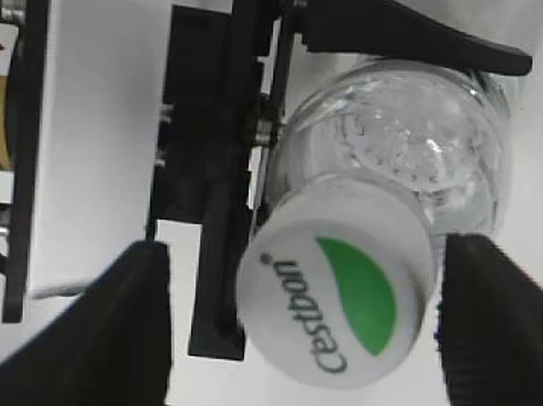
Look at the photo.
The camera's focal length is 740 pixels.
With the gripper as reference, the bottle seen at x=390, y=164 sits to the right.
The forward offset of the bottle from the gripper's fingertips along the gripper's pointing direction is 6.7 cm.
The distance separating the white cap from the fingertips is 0.9 cm.
